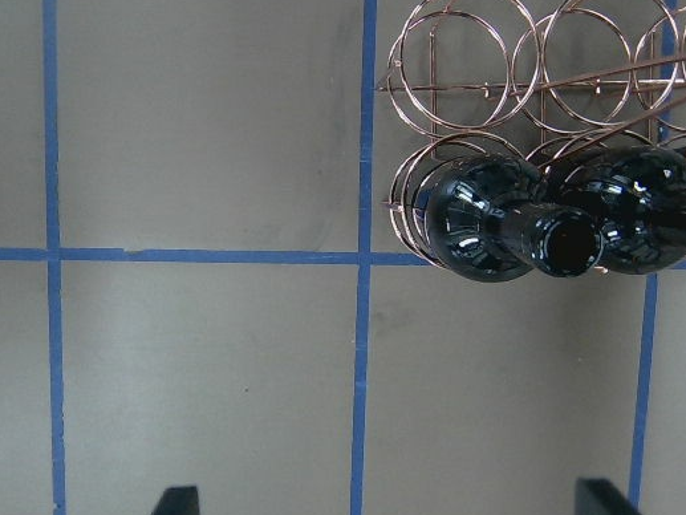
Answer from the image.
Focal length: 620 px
Q: Give me the range from the camera to point (x=36, y=189).
A) 919mm
B) 479mm
A: B)
Q: Give me the range from the camera to point (x=73, y=446).
A) 500mm
B) 1048mm
A: A)
Q: Give me the range from the camera to point (x=552, y=60).
A) 766mm
B) 490mm
A: B)
Q: Give me the range from the camera to point (x=244, y=274).
A) 903mm
B) 494mm
A: B)
Q: Give me the range from the camera to point (x=611, y=311).
A) 512mm
B) 1702mm
C) 934mm
D) 281mm
A: A)
Q: Give me the range from the camera to point (x=146, y=369).
A) 317mm
B) 778mm
C) 497mm
D) 1217mm
A: C)
Q: Please tell me the depth of point (x=240, y=425) as seen from the camera.
A) 301mm
B) 505mm
A: B)
Q: What is the distance between point (x=146, y=369) and point (x=240, y=425), measured point to point?
A) 89mm
B) 42mm
C) 187mm
A: A)
